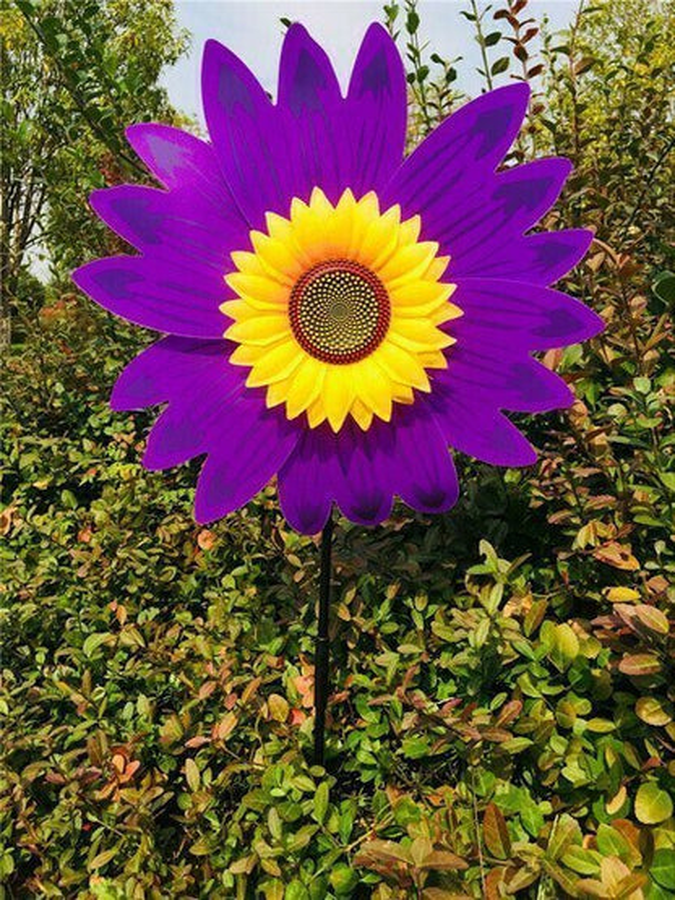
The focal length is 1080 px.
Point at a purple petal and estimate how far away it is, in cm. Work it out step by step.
Position in the image: (245, 135)
Edges: (214, 41), (263, 227)
Span in the image = sqrt((263 - 214)^2 + (227 - 41)^2) = 192 px
True span ≈ 13.3 cm
Distance = focal length * true span / span in the image = 1080 * 13.3 / 192 = 74.8 cm
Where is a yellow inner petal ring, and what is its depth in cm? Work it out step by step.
Position in the image: (338, 308)
Edges: (318, 188), (364, 428)
Span in the image = sqrt((364 - 318)^2 + (428 - 188)^2) = 244 px
True span ≈ 16.6 cm
Distance = focal length * true span / span in the image = 1080 * 16.6 / 244 = 73.5 cm
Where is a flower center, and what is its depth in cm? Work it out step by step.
Position in the image: (339, 312)
Edges: (330, 261), (349, 362)
Span in the image = sqrt((349 - 330)^2 + (362 - 261)^2) = 103 px
True span ≈ 7.0 cm
Distance = focal length * true span / span in the image = 1080 * 7.0 / 103 = 73.4 cm
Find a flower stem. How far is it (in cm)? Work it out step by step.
Position in the image: (322, 644)
Edges: (318, 764), (331, 511)
Span in the image = sqrt((331 - 318)^2 + (764 - 511)^2) = 253 px
True span ≈ 20.3 cm
Distance = focal length * true span / span in the image = 1080 * 20.3 / 253 = 86.7 cm
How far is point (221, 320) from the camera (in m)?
0.750
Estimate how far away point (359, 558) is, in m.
1.085
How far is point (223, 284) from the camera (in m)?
0.749
